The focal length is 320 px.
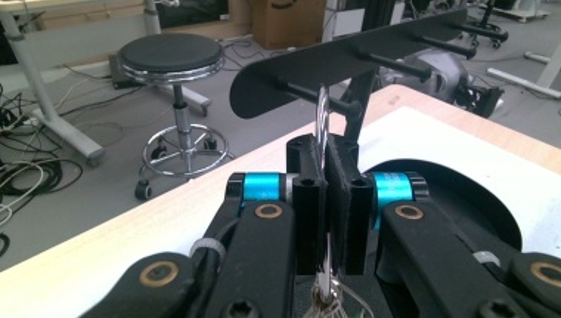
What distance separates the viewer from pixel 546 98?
2.081m

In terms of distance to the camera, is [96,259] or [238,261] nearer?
[238,261]

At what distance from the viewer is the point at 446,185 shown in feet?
1.168

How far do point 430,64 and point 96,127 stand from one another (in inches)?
70.31

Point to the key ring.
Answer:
(321, 122)

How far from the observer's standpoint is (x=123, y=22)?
1542mm

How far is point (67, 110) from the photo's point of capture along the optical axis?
5.503 ft

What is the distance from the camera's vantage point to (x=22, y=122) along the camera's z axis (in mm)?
1541

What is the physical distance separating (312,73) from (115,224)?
0.269 m

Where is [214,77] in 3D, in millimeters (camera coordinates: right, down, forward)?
(-421, -523, 2079)

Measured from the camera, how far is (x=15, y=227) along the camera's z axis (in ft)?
3.568

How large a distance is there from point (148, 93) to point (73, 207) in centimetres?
87.8

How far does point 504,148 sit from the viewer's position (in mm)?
472

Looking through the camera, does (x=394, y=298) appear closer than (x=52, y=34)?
Yes

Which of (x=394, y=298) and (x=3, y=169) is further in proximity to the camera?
(x=3, y=169)

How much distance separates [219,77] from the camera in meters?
2.085

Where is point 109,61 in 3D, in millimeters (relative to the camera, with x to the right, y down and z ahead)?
(-1082, -620, 2064)

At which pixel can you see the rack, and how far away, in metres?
(360, 52), 0.182 metres

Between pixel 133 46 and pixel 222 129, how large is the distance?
65.9cm
